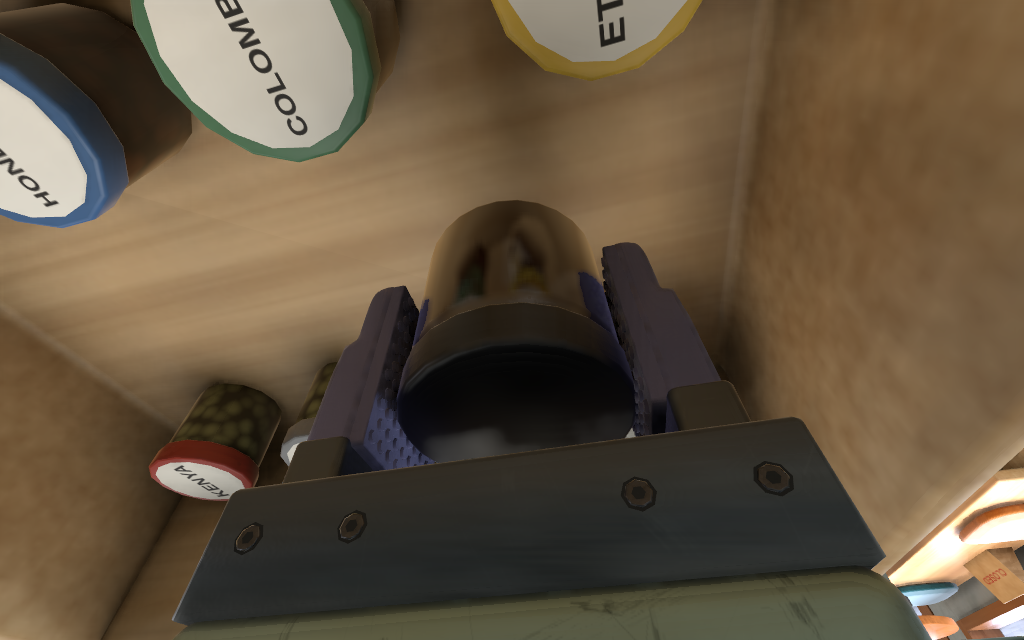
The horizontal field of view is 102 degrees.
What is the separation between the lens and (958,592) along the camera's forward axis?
7.492 feet

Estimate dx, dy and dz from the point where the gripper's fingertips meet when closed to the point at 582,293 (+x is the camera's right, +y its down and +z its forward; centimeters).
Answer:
(1.6, -0.4, -3.0)

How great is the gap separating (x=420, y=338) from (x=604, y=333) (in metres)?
0.043

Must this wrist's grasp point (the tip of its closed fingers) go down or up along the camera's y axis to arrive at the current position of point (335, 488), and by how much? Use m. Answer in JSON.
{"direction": "down", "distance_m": 0.030}

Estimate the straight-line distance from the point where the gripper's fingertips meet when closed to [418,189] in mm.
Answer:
78

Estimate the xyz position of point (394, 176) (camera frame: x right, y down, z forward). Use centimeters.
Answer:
(-4.7, -5.8, 16.9)

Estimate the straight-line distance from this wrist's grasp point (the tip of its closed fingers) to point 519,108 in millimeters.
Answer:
78

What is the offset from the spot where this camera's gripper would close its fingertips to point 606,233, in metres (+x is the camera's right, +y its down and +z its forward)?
(0.042, -0.037, 0.058)

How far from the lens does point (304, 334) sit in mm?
229

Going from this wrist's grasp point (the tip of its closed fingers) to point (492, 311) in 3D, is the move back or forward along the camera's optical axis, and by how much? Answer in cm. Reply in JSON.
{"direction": "back", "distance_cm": 4.3}

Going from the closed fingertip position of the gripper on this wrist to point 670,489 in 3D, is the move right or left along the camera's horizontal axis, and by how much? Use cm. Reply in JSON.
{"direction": "right", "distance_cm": 2.1}

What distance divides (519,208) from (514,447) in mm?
67

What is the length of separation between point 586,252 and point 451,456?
0.224 feet

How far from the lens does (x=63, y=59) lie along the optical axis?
0.110 meters

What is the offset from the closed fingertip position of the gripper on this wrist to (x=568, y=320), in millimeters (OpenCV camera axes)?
(11, 2, -43)

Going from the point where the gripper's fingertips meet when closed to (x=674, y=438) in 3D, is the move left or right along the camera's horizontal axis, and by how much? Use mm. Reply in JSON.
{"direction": "right", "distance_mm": 24}

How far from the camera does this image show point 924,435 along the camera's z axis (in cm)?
10.6

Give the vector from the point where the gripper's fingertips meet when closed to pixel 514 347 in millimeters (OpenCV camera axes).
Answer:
(0, 7, -49)

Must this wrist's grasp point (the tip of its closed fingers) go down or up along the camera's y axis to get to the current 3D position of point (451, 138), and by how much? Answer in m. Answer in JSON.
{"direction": "up", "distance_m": 0.067}

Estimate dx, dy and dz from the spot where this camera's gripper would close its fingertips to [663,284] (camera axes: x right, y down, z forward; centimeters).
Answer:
(7.5, -1.6, 7.8)
